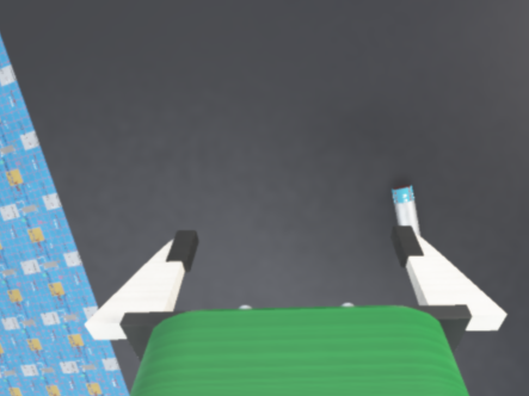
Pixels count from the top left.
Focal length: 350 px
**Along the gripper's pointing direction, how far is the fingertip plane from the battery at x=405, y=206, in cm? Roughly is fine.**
About 7 centimeters along the axis.

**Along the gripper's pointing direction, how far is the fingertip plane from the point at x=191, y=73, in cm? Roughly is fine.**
About 17 centimeters along the axis.

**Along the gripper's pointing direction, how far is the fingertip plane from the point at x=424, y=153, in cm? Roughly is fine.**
About 10 centimeters along the axis.

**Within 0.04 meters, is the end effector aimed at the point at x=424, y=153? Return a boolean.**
false

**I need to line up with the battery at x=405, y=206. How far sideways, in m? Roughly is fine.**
For the battery at x=405, y=206: 0.08 meters to the right.

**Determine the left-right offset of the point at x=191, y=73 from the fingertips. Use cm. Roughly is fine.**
Should be 8 centimeters to the left.

